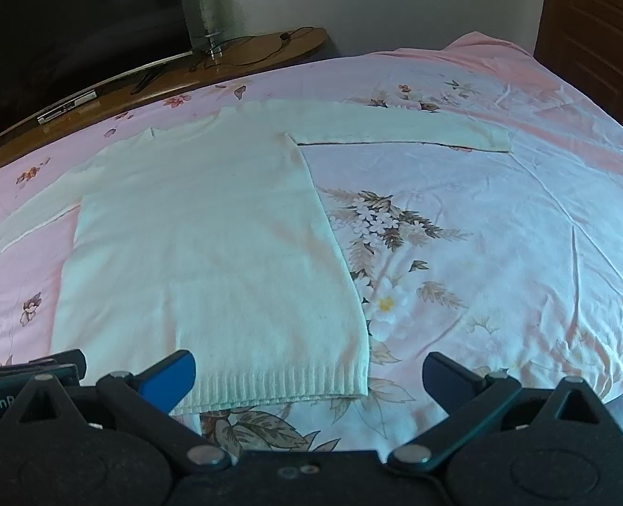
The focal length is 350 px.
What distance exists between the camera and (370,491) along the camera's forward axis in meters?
0.047

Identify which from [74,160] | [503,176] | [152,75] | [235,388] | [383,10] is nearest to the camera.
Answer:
[235,388]

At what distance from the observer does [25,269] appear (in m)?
0.418

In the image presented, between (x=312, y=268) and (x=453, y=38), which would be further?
(x=453, y=38)

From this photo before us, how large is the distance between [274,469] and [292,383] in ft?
0.846

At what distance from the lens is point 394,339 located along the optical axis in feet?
1.063

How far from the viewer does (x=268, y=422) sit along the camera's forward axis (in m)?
0.280

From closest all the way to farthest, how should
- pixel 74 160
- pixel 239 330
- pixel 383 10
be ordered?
1. pixel 239 330
2. pixel 74 160
3. pixel 383 10

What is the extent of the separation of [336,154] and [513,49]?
2.372 ft

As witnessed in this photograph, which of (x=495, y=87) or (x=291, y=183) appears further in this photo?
(x=495, y=87)

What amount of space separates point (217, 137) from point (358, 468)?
595 mm

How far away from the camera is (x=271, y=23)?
3.973 feet

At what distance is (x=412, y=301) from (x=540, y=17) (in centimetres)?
184.5

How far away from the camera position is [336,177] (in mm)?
482

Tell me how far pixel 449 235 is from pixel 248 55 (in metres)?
1.028

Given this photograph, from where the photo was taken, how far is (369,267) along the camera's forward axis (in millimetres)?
379

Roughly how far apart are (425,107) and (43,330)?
2.373 ft

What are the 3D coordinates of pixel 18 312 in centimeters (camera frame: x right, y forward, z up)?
(-42.3, 36.8, -7.7)

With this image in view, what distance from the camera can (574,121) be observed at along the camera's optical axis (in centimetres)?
54.5

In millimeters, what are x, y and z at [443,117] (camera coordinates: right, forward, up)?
(240, 578, 252)

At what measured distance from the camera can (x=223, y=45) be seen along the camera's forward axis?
1.170m

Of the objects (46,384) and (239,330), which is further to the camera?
(239,330)

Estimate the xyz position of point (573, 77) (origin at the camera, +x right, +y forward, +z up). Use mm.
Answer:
(1255, 1173, 870)
